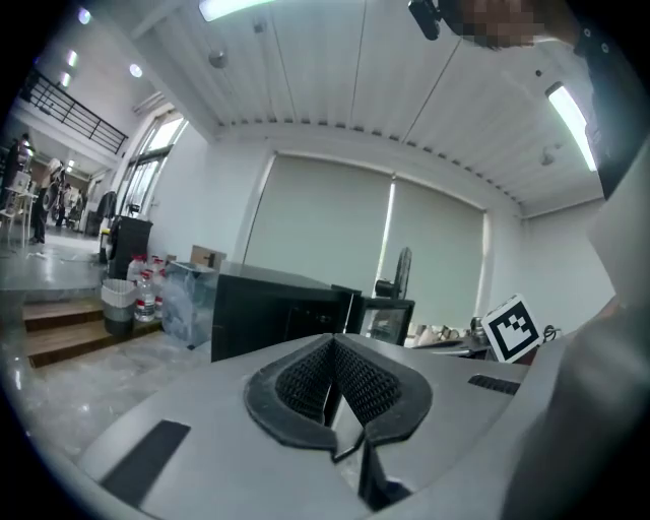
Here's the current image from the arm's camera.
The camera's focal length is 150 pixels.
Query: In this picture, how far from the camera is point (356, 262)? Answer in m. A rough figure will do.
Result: 1.86 m
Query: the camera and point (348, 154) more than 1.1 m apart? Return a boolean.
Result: True
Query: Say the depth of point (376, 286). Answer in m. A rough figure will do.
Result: 1.27 m
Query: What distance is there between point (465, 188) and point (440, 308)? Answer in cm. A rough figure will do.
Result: 178 cm
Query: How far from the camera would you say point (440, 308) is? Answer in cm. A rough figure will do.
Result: 182 cm
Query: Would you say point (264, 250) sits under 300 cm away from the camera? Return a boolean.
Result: True
